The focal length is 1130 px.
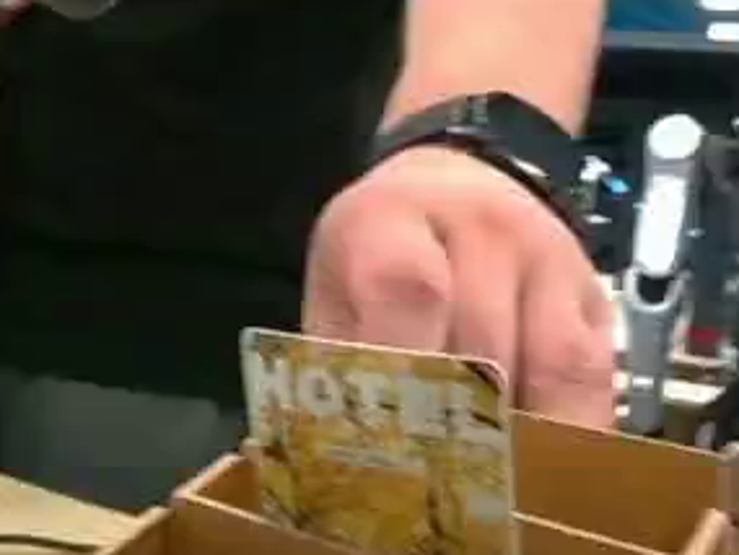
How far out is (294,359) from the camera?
0.20 meters

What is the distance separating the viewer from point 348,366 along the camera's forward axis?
199 millimetres

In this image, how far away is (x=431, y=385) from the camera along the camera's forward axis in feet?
0.64

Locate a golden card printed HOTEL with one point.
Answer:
[387, 455]

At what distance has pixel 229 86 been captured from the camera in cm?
69.3

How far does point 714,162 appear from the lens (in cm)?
214.9

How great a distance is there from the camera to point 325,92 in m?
0.70

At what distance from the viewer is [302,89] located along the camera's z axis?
698 mm

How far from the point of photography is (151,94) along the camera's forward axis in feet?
2.29
